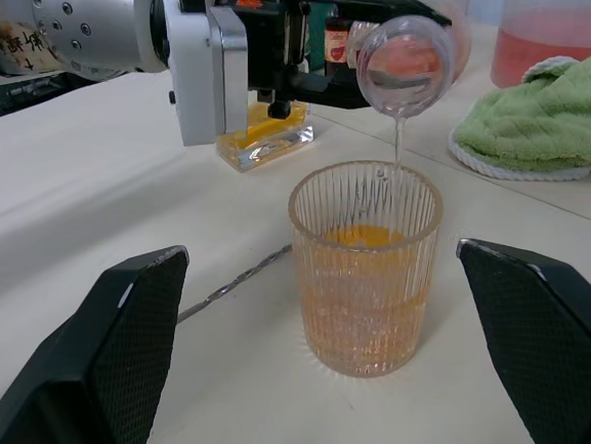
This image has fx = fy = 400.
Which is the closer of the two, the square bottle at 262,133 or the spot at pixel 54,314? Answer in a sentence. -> The spot at pixel 54,314 is closest.
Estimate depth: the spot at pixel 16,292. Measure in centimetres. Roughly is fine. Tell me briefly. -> 28 centimeters, roughly.
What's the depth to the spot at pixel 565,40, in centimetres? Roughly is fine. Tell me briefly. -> Approximately 39 centimeters.
